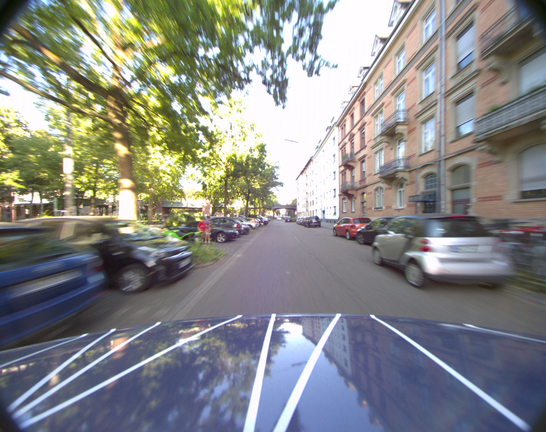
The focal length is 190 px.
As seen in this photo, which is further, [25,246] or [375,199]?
[375,199]

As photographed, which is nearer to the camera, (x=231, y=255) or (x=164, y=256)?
(x=164, y=256)

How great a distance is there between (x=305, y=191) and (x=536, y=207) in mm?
57848

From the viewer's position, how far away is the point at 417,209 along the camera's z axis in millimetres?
13511

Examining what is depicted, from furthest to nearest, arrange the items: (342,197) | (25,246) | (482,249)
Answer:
(342,197)
(482,249)
(25,246)

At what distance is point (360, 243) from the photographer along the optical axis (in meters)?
9.86

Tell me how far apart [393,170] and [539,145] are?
9.01 metres

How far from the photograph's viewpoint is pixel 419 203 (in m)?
13.0

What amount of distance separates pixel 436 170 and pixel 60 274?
16.3 meters

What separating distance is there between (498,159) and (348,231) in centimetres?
715

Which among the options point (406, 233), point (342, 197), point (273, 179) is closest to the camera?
point (406, 233)

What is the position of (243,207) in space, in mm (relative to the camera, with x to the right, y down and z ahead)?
(-10246, -3462, 64227)

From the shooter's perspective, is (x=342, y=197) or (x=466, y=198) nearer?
(x=466, y=198)

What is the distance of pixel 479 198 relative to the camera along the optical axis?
943 centimetres

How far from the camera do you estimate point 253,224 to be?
67.8ft

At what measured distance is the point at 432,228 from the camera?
3.88 m

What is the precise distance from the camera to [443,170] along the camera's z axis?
36.9 feet

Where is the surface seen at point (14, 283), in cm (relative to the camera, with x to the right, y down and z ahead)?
(-244, 61, 181)

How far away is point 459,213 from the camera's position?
10815mm

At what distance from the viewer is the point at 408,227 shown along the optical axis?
14.5 feet

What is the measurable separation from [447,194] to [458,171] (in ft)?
4.82

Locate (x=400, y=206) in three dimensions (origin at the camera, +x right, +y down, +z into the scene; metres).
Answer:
(10.64, -1.01, 16.11)

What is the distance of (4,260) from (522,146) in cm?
1443
